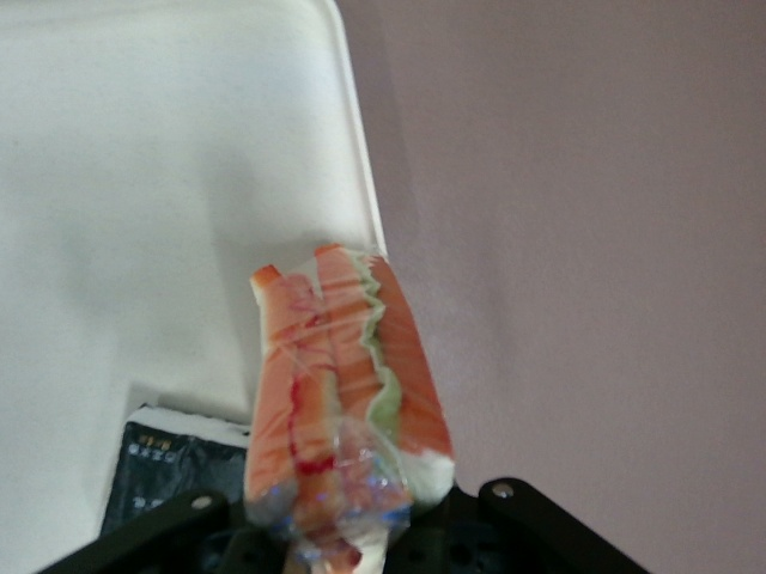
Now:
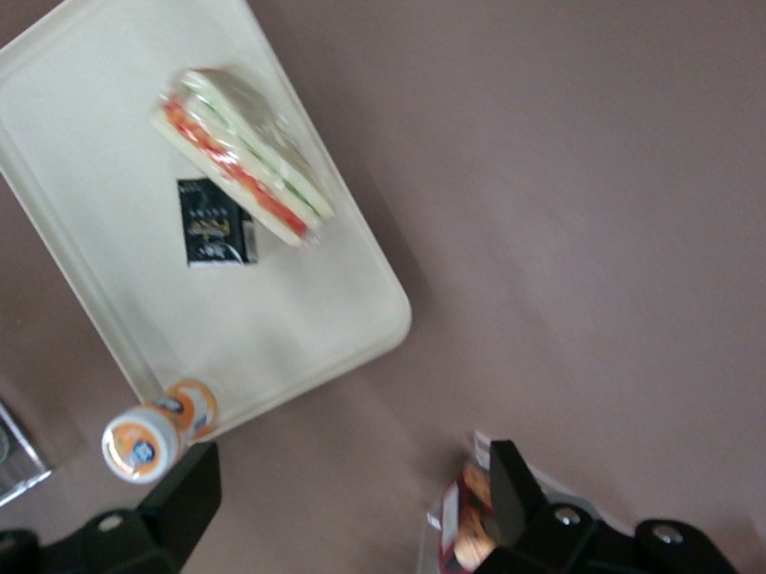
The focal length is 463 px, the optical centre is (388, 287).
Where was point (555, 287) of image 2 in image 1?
out of view
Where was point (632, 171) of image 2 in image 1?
out of view
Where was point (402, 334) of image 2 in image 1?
out of view
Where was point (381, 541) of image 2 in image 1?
out of view
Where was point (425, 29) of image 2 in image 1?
[609, 287]
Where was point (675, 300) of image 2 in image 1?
out of view
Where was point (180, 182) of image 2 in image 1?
[130, 429]
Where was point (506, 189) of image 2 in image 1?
[637, 534]
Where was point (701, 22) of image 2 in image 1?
out of view
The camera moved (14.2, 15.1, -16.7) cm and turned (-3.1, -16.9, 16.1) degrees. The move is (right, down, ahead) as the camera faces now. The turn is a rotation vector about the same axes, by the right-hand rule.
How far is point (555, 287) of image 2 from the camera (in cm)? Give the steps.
In image 1: out of view, so can't triangulate
Depth ≈ 37.7 cm
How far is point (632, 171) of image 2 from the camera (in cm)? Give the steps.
In image 1: out of view, so can't triangulate
Depth ≈ 35.8 cm
